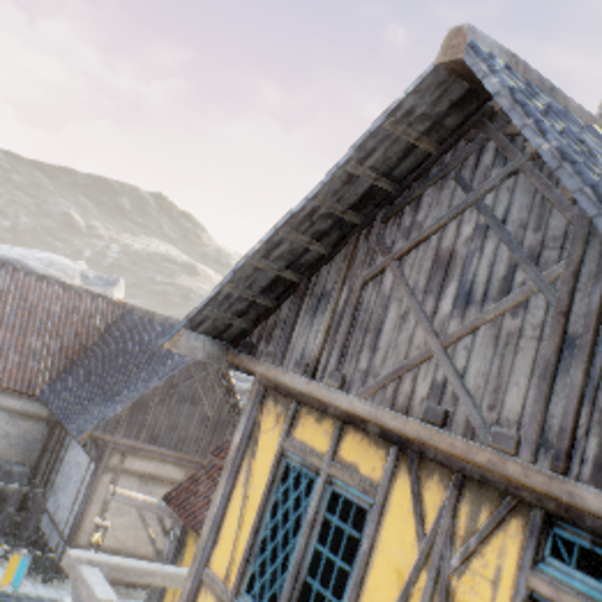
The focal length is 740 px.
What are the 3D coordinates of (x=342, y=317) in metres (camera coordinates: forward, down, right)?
(6.83, 0.09, 0.39)

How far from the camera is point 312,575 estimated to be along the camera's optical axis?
21.5ft

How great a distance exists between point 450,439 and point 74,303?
20.7 meters

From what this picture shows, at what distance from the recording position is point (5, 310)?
22.4 meters

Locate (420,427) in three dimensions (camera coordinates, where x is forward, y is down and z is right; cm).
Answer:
(553, 85, 87)

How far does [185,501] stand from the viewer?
14689 millimetres

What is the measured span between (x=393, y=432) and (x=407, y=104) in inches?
104

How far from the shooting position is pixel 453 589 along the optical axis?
5313mm

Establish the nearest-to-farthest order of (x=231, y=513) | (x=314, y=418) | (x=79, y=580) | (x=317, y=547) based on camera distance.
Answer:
1. (x=317, y=547)
2. (x=314, y=418)
3. (x=231, y=513)
4. (x=79, y=580)

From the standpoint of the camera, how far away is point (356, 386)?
6.37 metres

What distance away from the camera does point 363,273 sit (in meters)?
6.71

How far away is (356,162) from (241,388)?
102 feet

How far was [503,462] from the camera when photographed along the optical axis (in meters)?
4.84

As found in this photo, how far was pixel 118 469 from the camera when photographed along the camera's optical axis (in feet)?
61.5

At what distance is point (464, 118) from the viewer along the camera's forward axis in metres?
6.06

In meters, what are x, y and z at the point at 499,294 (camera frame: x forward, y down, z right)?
(5.32, -0.09, 1.43)

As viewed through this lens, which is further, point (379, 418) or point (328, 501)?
point (328, 501)

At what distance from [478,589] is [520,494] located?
0.66 metres

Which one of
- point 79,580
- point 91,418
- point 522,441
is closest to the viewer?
point 522,441

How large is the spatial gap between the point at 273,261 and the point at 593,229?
11.0 feet

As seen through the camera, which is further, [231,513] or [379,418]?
[231,513]

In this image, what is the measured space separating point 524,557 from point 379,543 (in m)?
1.40

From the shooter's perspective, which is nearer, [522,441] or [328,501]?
[522,441]
